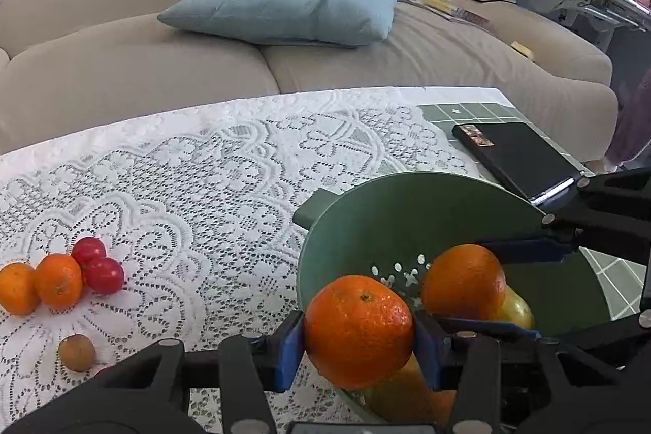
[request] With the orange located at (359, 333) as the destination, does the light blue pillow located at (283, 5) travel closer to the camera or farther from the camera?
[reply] Closer
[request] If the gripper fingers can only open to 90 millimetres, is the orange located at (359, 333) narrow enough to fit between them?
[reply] Yes
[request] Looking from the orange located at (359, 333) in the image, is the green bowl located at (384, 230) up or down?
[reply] Up
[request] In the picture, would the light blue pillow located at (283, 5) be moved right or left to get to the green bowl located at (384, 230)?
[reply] Right
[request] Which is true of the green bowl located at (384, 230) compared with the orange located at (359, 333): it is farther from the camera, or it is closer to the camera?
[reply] Farther
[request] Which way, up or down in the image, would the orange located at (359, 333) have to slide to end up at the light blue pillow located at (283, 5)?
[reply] Up
